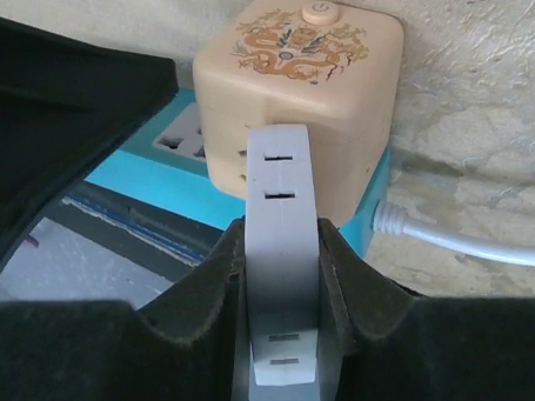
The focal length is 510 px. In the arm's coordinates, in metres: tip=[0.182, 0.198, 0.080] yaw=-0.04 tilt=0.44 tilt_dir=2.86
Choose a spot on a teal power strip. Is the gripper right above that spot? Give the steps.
Teal power strip: at (145, 173)
Where the gripper would land: (310, 182)
Error right in the image ≈ -0.081 m
Error up in the image ≈ -0.040 m
Image right, in the arm's axes = (cos(yaw), sin(yaw)) = (cos(-0.04), sin(-0.04)) = (0.999, -0.040)
Image up, in the arm's axes = (-sin(yaw), cos(yaw)) = (0.040, 0.999)
Move = error right · image right + error up · image up = -0.081 · (0.999, -0.040) + (-0.040) · (0.040, 0.999) = (-0.083, -0.037) m
Goal = tip + move = (0.182, 0.198) + (-0.083, -0.037) = (0.099, 0.161) m
Length of the move = √((-0.083)² + (-0.037)²) = 0.091 m
Lined up (within 0.02 m)? 0.091 ≥ 0.02, so no
